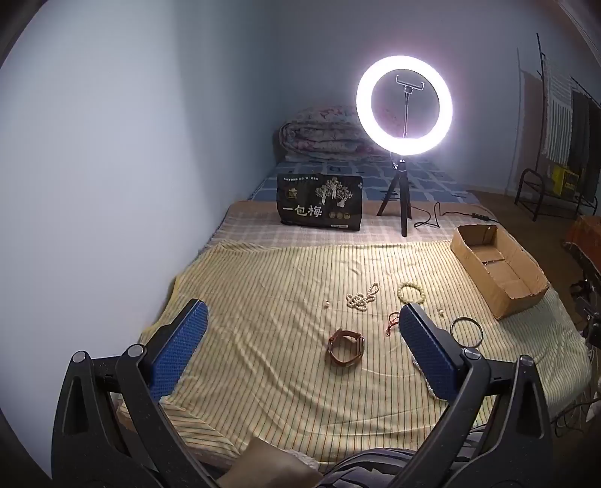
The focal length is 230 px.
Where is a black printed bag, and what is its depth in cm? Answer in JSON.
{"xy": [314, 200], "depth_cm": 62.2}
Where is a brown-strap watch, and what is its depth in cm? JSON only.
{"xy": [339, 334], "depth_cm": 34.3}
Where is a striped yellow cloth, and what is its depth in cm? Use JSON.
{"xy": [259, 375], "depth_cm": 30.2}
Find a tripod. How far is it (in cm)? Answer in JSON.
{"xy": [399, 165], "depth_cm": 55.8}
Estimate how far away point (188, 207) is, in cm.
53.3
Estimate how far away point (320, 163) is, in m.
1.259
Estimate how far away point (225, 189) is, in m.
0.731
